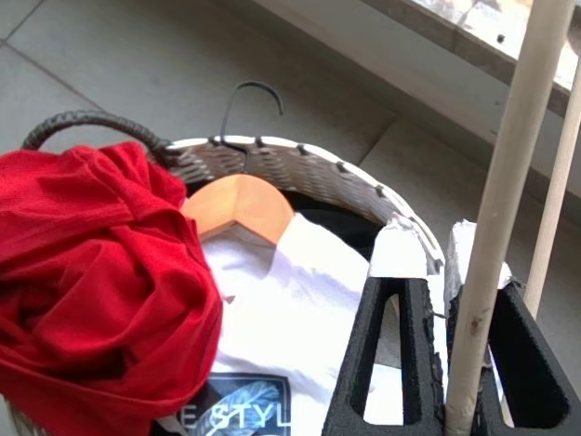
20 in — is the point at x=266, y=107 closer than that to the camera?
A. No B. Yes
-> A
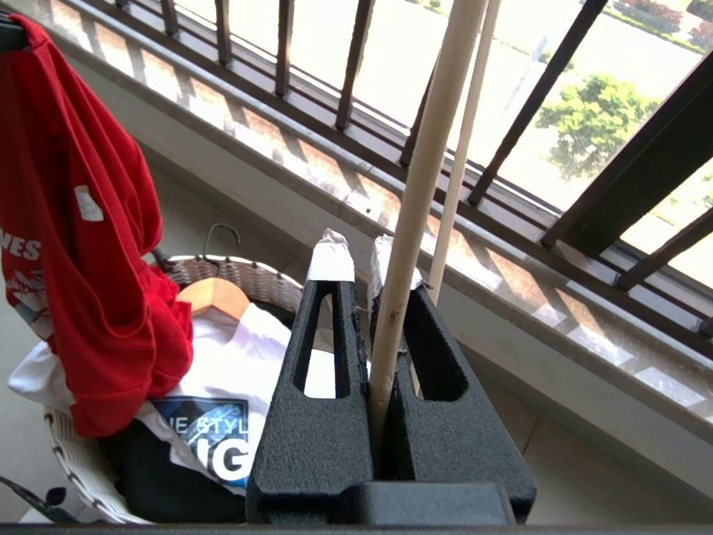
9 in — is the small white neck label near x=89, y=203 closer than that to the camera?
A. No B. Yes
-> A
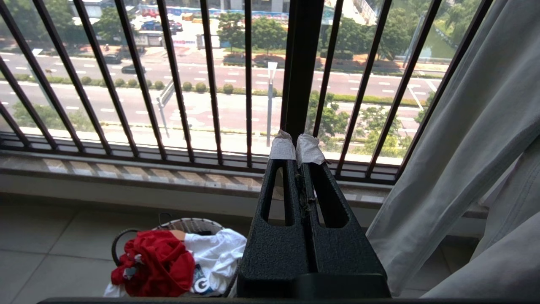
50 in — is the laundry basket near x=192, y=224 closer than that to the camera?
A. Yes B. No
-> A
